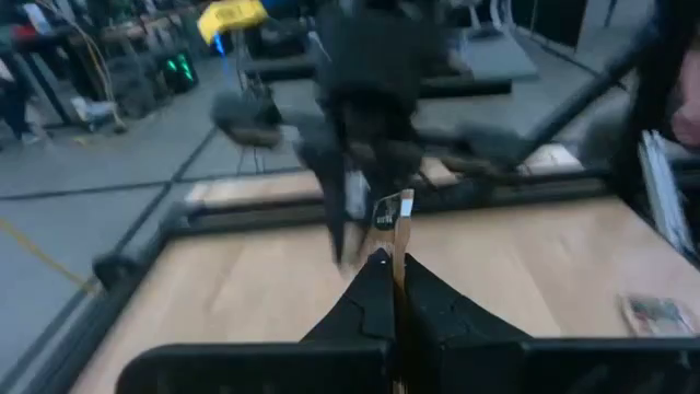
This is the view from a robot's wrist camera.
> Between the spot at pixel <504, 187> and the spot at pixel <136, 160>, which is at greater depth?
The spot at pixel <136, 160>.
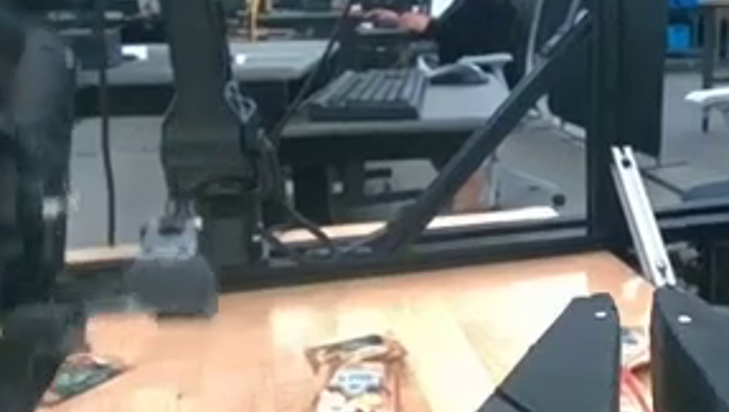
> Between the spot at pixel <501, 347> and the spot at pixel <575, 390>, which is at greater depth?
The spot at pixel <501, 347>.
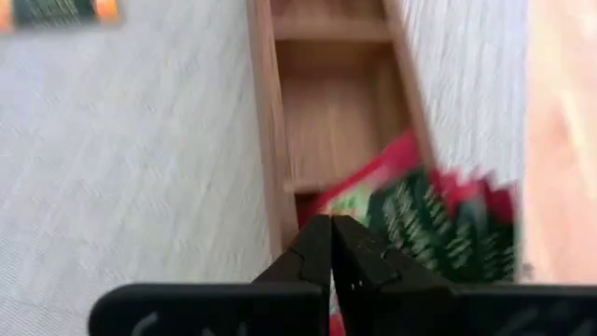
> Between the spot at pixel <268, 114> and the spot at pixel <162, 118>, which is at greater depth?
The spot at pixel <162, 118>.
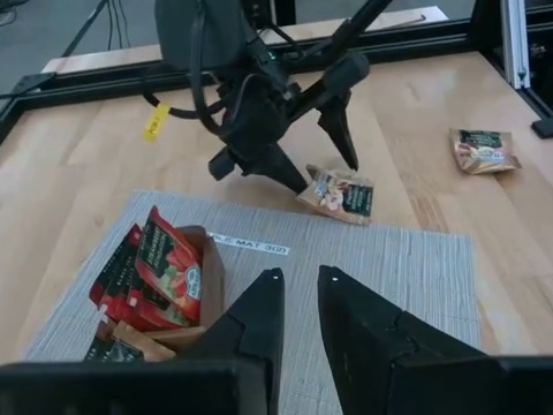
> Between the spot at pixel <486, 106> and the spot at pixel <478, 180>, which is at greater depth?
The spot at pixel <486, 106>.
